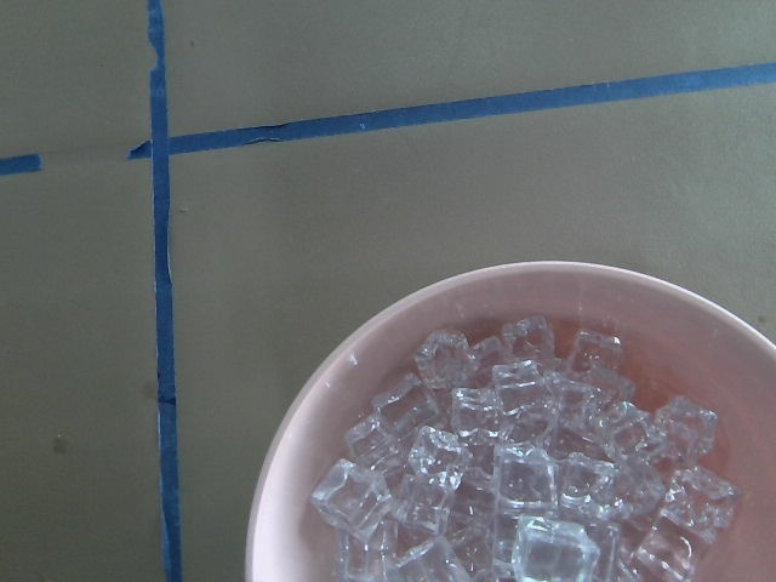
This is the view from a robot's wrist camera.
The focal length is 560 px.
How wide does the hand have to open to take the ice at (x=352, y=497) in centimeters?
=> 2.9 centimeters
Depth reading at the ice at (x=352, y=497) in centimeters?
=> 23.6 centimeters
